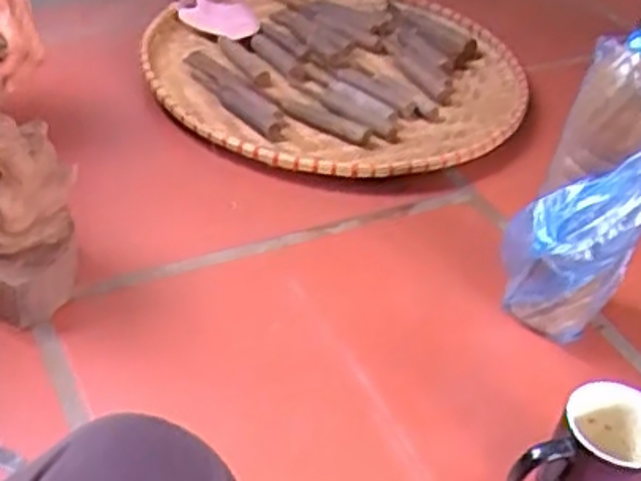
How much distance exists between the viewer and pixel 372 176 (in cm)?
104.9

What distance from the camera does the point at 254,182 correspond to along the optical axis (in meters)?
1.043

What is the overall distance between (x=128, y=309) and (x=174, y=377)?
0.289ft

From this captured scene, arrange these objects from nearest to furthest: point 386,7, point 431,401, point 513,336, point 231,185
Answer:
point 431,401
point 513,336
point 231,185
point 386,7

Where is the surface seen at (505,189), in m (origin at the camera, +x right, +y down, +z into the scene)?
(0.229, -0.064, 1.123)

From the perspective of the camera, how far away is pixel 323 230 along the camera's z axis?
3.305ft

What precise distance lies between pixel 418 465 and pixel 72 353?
0.327 metres

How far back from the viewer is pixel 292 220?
39.42 inches

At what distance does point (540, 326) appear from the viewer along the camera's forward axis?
0.903 m

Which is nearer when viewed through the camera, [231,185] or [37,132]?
[37,132]

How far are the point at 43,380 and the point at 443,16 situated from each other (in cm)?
91.5

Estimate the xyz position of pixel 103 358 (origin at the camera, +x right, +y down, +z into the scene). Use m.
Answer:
(-0.198, 0.108, 0.817)

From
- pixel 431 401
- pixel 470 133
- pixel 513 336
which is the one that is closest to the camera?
pixel 431 401

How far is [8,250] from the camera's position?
2.620 ft

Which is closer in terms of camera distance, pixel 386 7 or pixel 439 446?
pixel 439 446

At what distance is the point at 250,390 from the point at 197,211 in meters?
0.245

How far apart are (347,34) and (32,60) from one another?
725 millimetres

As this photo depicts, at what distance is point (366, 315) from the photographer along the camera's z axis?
0.902 meters

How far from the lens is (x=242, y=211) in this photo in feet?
3.287

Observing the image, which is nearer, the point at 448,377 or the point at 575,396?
the point at 575,396

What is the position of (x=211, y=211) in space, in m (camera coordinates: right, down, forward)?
(-0.120, -0.032, 0.984)

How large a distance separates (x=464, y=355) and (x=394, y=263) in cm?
15.0

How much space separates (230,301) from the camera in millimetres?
888
